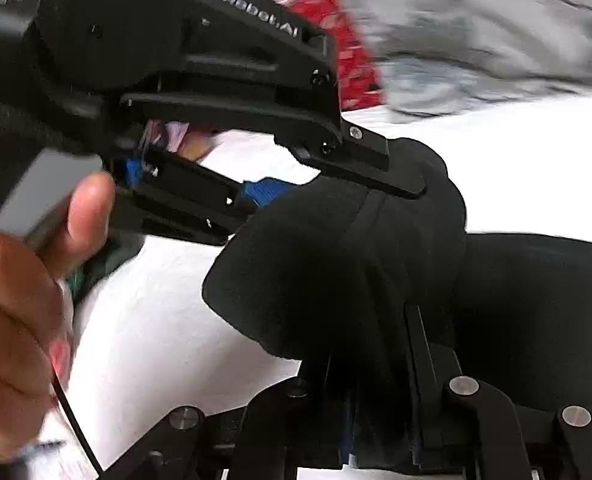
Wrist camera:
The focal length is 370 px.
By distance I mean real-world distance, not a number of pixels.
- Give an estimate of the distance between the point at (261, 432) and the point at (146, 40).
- Around 0.089 m
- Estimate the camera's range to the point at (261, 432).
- Around 0.069 m
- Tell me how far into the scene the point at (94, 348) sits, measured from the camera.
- Around 0.426 m
